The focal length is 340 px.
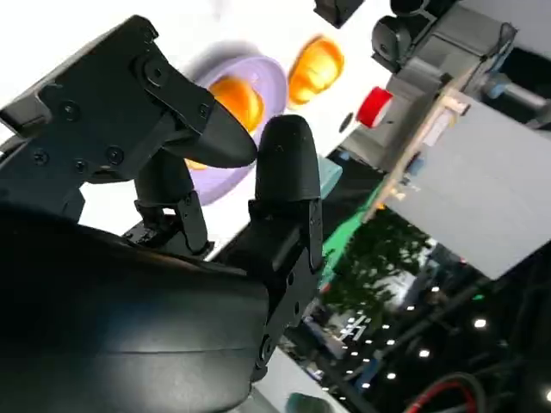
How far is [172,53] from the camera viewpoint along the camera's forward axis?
0.281 metres

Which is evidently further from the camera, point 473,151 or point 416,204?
point 416,204

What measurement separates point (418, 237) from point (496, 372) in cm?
154.4

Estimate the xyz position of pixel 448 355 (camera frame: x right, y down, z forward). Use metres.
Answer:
(2.265, 1.927, 4.399)

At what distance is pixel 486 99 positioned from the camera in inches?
81.92

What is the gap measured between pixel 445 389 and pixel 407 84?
3567mm

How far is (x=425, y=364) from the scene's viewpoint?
450.2 centimetres

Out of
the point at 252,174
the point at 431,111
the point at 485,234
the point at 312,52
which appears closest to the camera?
the point at 312,52

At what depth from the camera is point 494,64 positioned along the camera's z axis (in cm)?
206.8

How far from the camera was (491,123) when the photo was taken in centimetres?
193.8

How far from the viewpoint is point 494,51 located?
189.5cm

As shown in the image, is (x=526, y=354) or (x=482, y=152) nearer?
(x=482, y=152)

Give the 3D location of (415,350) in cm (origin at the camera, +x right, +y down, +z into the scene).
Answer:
(189.9, 192.5, 456.4)

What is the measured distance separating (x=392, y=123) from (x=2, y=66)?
215.2 centimetres

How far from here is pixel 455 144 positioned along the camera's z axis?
6.946ft

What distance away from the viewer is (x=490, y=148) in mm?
2013

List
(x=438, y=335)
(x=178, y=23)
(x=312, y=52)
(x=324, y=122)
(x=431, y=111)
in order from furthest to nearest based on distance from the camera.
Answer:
(x=438, y=335) > (x=431, y=111) > (x=324, y=122) > (x=312, y=52) > (x=178, y=23)

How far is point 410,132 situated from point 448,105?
254mm

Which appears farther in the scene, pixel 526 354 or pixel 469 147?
pixel 526 354

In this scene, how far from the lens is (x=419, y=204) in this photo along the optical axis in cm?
253.1

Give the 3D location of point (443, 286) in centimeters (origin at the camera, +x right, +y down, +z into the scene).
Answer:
(221.3, 102.1, 442.4)

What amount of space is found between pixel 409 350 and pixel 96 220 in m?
5.089

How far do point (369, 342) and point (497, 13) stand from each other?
4102 mm
